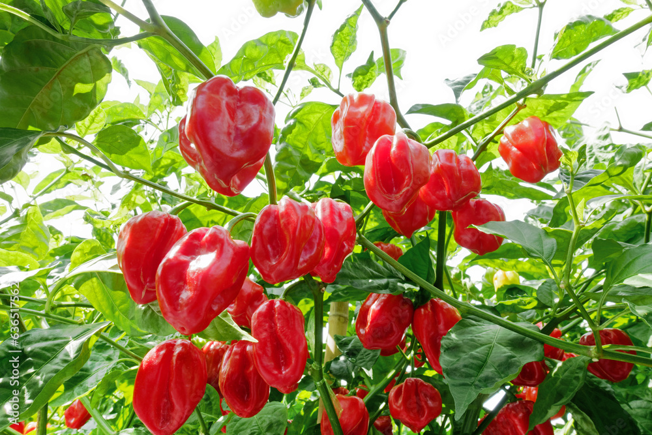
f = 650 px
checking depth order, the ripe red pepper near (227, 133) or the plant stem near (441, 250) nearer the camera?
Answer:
The ripe red pepper
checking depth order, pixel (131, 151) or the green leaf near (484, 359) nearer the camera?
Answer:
The green leaf near (484, 359)
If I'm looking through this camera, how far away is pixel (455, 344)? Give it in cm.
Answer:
Roughly 31.1cm
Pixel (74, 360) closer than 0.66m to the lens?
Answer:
Yes
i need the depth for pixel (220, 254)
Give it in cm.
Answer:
Roughly 27.4cm
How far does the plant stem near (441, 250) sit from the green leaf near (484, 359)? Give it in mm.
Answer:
Roughly 96mm
